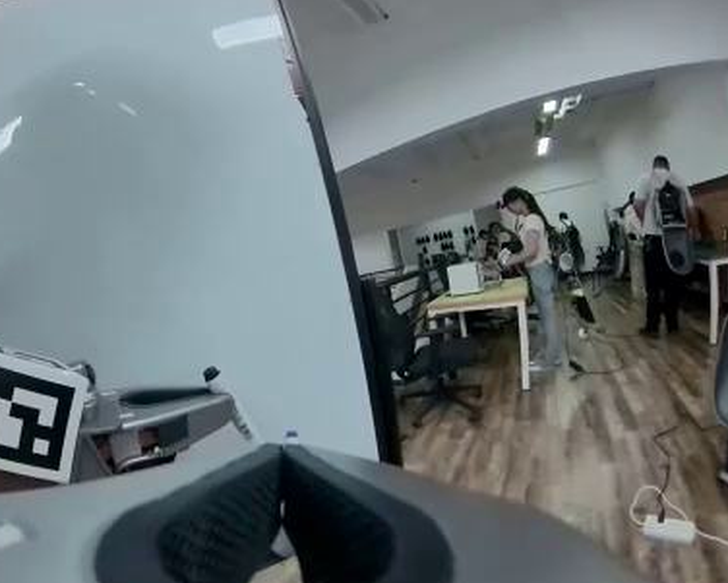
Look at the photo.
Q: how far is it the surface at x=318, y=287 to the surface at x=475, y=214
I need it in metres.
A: Approximately 4.07 m
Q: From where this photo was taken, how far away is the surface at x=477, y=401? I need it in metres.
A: Approximately 2.23 m
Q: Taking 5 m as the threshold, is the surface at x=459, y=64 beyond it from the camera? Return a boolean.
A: False
